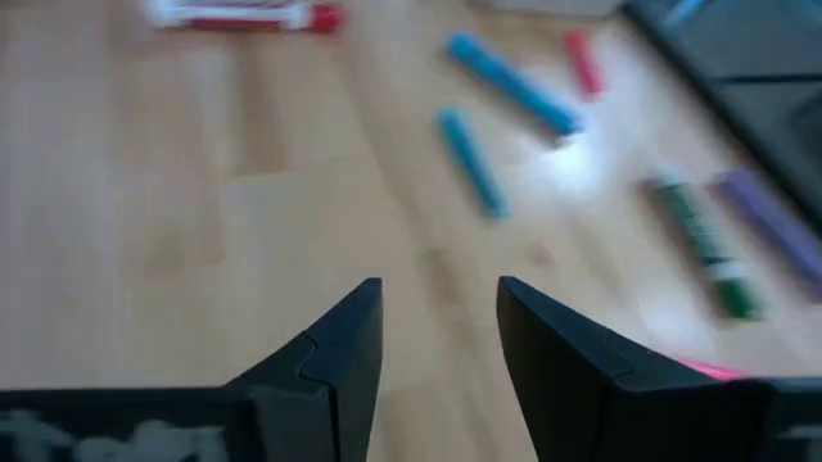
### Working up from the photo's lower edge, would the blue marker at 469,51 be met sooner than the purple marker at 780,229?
No

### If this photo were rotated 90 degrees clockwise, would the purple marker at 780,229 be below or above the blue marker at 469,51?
Below

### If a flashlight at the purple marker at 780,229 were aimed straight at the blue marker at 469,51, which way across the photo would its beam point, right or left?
Left

